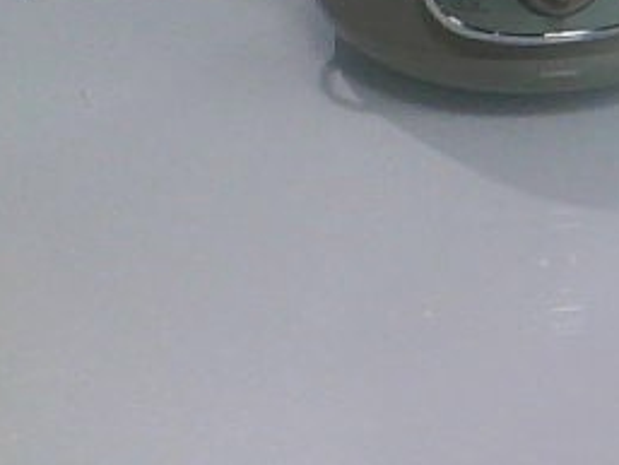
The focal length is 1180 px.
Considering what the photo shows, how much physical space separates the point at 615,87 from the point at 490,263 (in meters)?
0.156

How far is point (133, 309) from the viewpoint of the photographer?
0.495 metres

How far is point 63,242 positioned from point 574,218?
223 mm

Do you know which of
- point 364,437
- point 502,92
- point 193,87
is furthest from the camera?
point 193,87

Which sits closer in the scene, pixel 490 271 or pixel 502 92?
pixel 490 271

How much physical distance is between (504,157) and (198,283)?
0.509ft

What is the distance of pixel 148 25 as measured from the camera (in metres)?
0.695

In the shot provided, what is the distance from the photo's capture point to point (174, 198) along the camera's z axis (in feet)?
1.821

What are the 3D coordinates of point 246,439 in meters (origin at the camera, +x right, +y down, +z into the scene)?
(-0.022, 0.074, 0.427)

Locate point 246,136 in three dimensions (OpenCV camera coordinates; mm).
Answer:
(-30, -47, 591)

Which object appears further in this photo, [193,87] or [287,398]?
[193,87]

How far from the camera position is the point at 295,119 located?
599 mm

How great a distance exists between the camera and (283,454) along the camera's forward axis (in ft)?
1.372

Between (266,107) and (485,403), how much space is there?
0.241 meters

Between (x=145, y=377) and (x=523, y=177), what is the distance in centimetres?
19.3

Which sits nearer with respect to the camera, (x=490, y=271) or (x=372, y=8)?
(x=490, y=271)

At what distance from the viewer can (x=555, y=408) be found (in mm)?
415

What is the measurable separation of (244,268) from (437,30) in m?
0.144

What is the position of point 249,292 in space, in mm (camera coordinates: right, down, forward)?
(-24, 25, 494)

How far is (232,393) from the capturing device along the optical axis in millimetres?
447

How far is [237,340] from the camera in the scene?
1.542ft

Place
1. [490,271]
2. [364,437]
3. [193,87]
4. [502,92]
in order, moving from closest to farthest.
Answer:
1. [364,437]
2. [490,271]
3. [502,92]
4. [193,87]

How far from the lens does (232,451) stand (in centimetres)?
42.3
